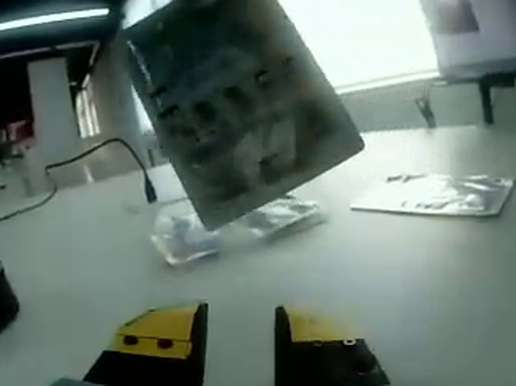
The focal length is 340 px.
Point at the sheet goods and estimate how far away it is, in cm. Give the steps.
Pixel: (239, 103)
Endpoints: (157, 138), (309, 52)
Apparent span = √((309 − 157)² + (138 − 52)²) = 175 px
Actual span ≈ 12.1 cm
Distance = focal length × actual span / apparent span = 340 × 12.1 / 175 = 23.5 cm
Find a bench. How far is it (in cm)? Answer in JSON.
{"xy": [474, 301], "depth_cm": 13.6}
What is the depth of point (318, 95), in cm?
21.6
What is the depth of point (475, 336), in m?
0.113
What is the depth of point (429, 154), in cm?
49.2
